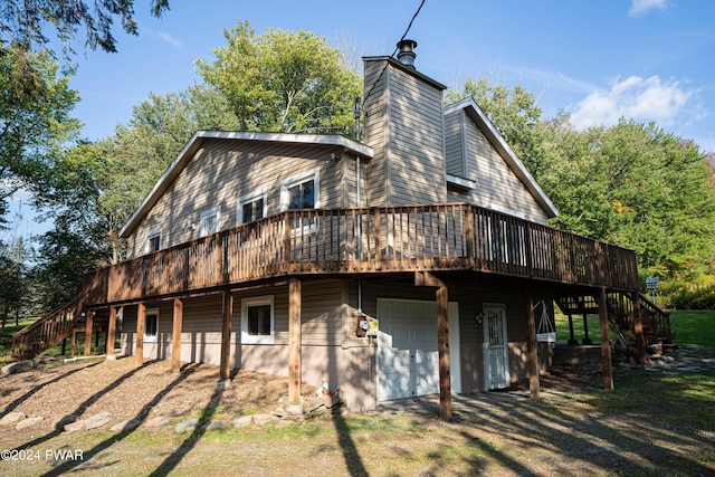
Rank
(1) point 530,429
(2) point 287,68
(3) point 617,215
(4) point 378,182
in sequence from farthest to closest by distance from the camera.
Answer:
1. (2) point 287,68
2. (3) point 617,215
3. (4) point 378,182
4. (1) point 530,429

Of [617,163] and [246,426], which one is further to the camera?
[617,163]

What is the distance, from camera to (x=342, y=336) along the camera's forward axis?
981 cm

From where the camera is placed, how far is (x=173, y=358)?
12758 mm

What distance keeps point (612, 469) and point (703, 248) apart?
2856 centimetres

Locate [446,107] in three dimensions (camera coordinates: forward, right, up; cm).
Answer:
(1509, 291, 428)

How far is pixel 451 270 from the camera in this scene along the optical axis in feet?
28.3

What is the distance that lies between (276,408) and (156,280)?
6.85 metres

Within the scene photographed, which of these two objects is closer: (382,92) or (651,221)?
(382,92)

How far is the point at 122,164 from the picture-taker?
3206 cm

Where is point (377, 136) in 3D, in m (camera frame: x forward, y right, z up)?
(11.48, 0.49, 2.53)

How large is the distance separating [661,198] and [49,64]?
36424 millimetres

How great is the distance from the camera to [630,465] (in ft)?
19.6

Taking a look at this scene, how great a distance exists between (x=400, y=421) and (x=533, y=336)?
415 centimetres

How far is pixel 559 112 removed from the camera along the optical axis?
38.1 metres

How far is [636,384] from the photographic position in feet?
39.3

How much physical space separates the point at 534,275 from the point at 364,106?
234 inches

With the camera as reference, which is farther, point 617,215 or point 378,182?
point 617,215

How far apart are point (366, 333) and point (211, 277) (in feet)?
13.9

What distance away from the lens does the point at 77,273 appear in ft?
96.9

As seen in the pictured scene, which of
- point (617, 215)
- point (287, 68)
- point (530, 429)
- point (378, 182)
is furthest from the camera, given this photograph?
point (287, 68)

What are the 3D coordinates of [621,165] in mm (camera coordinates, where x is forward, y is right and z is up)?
(29953, 17159, 4716)

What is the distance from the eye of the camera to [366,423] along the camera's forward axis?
8422 mm
